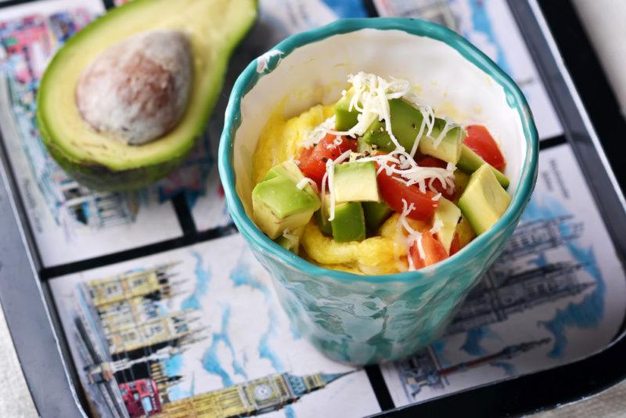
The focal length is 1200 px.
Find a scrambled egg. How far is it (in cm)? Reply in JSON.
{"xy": [312, 238], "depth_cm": 36.4}
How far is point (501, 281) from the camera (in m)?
0.44
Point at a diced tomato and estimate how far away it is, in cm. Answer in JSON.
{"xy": [406, 194], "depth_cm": 35.2}
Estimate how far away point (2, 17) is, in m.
0.49
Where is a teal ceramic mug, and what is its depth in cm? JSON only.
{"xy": [322, 79], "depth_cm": 39.9}
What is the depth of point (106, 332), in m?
0.43
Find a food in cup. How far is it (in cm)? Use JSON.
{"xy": [376, 180], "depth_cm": 35.2}
